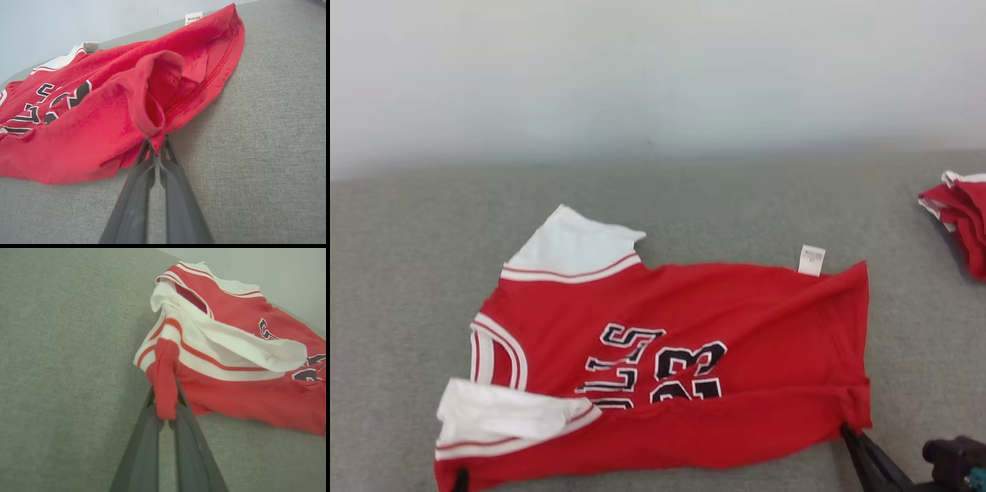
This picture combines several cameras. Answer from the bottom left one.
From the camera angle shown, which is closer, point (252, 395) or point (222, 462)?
point (222, 462)

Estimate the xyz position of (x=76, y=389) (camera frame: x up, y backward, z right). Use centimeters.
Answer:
(-1.3, -10.9, -5.8)

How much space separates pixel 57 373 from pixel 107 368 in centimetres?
3.3

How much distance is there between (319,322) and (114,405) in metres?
0.959

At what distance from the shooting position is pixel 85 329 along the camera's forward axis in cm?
13.2

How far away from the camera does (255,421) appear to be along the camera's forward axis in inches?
5.86

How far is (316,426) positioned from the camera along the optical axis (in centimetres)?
16.7

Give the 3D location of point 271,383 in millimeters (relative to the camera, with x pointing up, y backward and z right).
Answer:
(-12, -151, 100)

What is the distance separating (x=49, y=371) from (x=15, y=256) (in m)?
0.146

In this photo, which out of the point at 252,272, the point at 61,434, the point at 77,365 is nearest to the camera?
the point at 61,434

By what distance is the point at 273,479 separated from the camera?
13.3cm

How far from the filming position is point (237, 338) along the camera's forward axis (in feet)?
0.410

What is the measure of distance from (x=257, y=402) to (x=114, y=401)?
0.117m

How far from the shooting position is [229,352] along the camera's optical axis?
0.126 metres

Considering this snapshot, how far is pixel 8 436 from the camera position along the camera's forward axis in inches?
3.40

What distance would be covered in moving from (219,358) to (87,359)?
10.1cm

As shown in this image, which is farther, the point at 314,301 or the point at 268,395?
the point at 314,301

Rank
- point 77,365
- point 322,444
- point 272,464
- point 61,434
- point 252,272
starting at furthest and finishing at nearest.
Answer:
point 252,272 > point 322,444 > point 272,464 > point 77,365 > point 61,434

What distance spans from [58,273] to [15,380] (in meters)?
0.120

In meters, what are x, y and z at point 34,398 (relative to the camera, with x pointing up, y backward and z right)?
(-0.018, -0.098, -0.079)

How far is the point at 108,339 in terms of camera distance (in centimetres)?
13.5

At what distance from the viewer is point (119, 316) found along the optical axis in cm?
15.2

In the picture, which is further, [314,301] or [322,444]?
[314,301]
